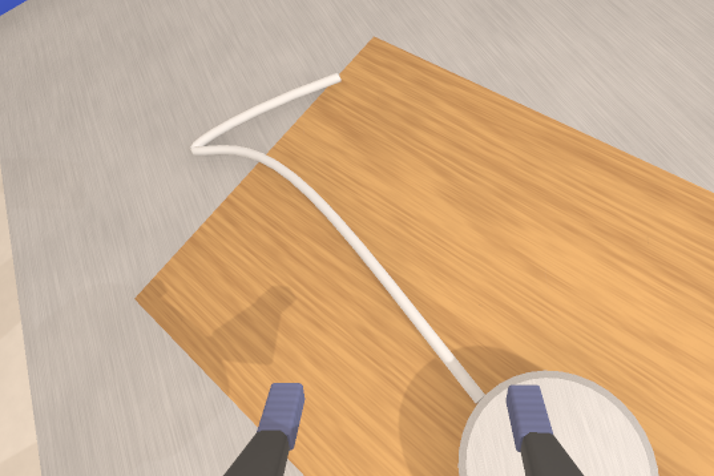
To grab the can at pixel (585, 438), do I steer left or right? right
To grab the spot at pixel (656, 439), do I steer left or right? right
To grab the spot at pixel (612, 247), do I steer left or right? right
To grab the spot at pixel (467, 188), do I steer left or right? right
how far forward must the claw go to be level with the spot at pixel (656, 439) around 5 cm
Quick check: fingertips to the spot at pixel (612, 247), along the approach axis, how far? around 14 cm
